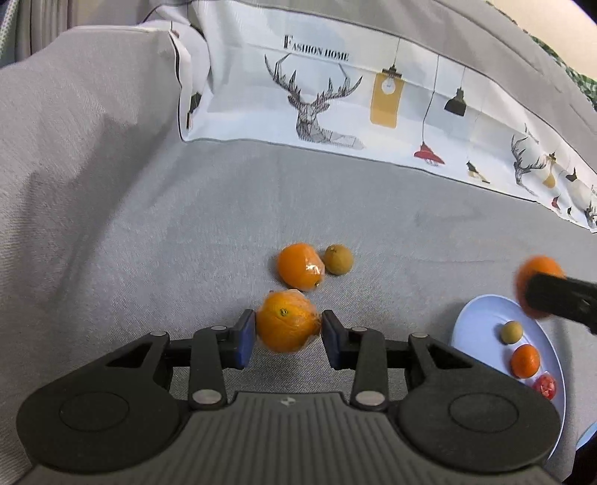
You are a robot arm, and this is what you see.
| pale blue plate pixel | (473, 316) |
| pixel (512, 174) → pixel (510, 198) length | 14.6 cm. |
| the small yellow-brown fruit at (338, 259) depth value | 24.3 cm. |
| pixel of the small yellow fruit | (511, 331) |
| pixel (393, 332) distance to camera | 22.4 cm. |
